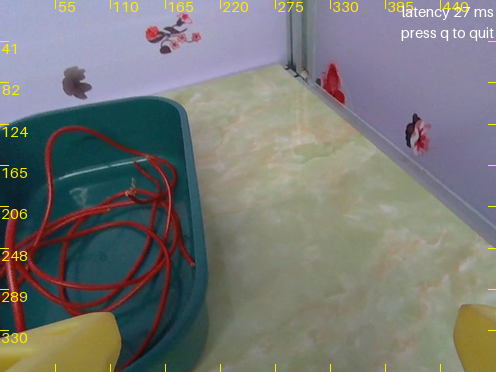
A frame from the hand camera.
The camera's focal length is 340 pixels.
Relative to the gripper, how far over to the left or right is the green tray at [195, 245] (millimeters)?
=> Something like 45 millimetres to the left.
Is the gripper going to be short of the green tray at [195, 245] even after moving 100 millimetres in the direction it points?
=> No.
